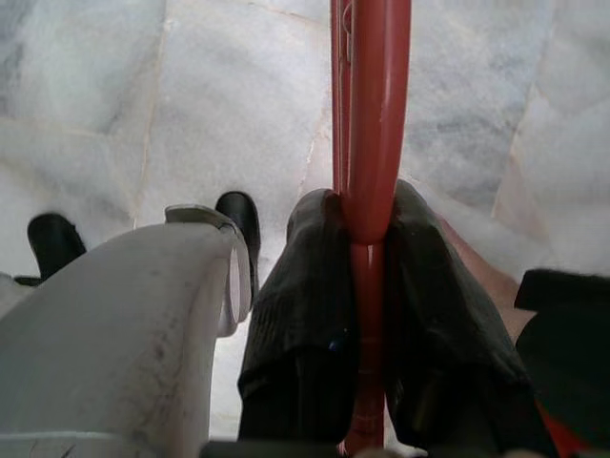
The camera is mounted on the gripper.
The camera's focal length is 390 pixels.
How far from the point at (166, 60) is the point at (302, 107) (centimetres)? Roughly is fine.
23
If I drew a straight line from the point at (73, 170) to the point at (84, 99), how long would it be (centimetres)? Roughly is fine.
11
Straight-line distance, the point at (54, 169) to the point at (313, 44) (centimetres)? Roughly is fine.
46
What's the depth of the point at (148, 18) in this frame (centimetres)? Roughly is fine.
59
How far back from the lens is the point at (166, 60) (centimetres)? Roughly is fine.
60
Is the point at (73, 170) nearer than 40 centimetres to the camera or not?
no
